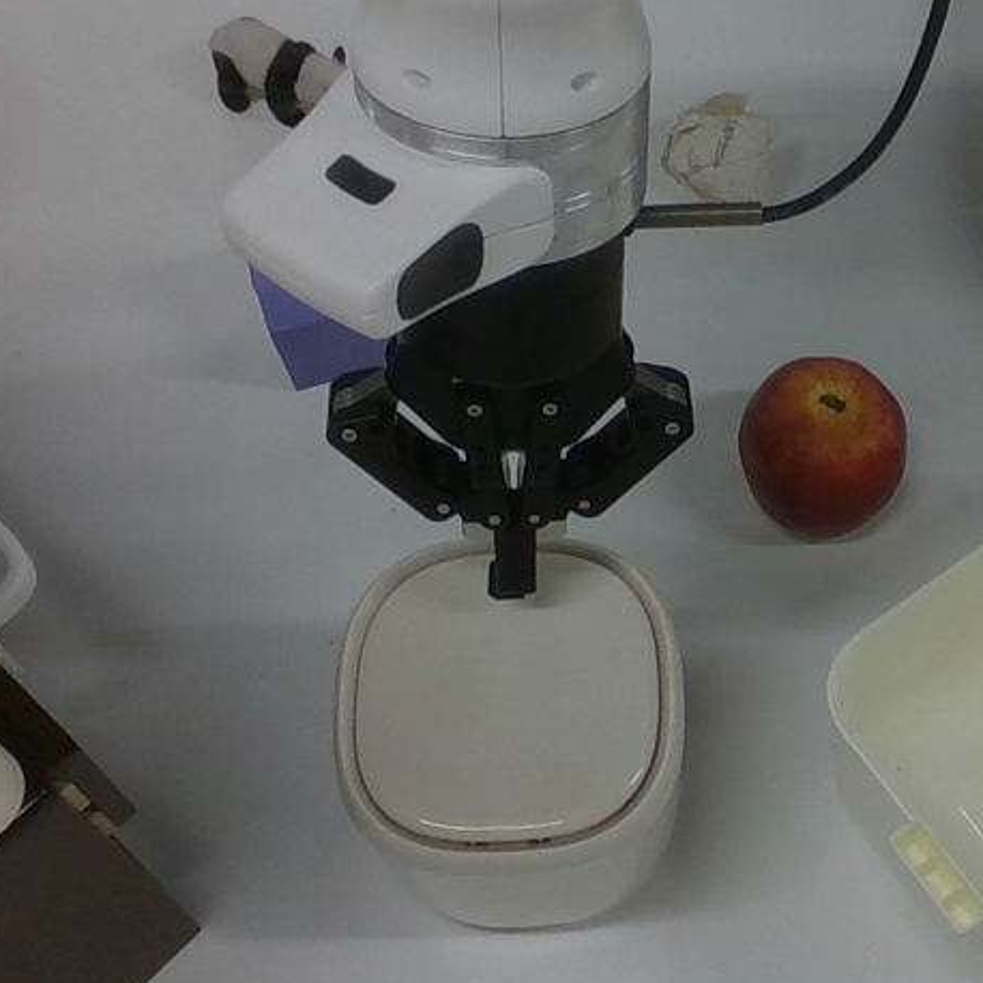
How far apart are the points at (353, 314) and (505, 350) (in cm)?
7.8
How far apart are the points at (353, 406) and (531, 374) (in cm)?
8.1
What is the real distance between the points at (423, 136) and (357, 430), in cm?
14.6
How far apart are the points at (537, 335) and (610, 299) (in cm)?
2.9
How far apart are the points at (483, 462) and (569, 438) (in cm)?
3.1
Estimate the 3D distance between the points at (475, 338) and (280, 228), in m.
0.080
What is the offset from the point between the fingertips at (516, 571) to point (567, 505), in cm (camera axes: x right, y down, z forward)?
2.3, -2.6, -3.3
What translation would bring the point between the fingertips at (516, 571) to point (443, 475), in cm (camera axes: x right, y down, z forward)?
-2.1, -3.7, -4.3
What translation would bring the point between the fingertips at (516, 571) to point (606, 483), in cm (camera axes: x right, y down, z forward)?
3.8, -3.4, -4.7
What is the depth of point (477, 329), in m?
0.591
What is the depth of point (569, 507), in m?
0.694
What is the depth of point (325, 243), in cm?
52.9
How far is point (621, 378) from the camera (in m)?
0.647
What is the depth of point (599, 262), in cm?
59.3
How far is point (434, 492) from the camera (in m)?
0.675
